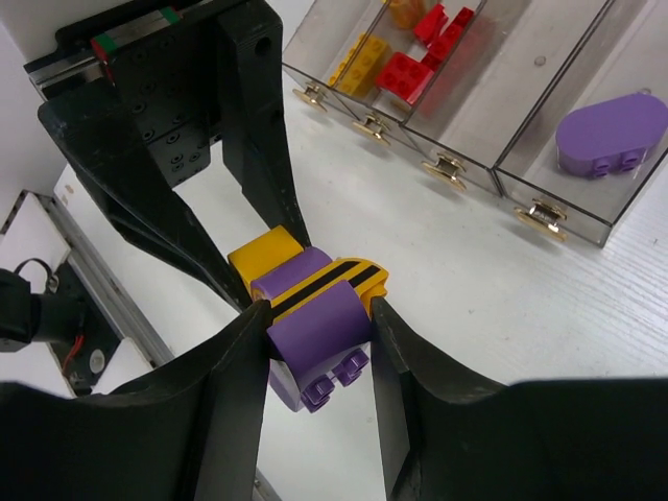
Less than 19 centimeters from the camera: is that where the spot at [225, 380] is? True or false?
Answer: True
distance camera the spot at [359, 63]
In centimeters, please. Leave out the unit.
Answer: 39.3
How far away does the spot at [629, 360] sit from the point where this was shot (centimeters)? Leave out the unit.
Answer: 26.8
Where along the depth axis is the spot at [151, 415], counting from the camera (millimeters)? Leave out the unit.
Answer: 50
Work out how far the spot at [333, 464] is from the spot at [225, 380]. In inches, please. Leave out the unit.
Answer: 12.4
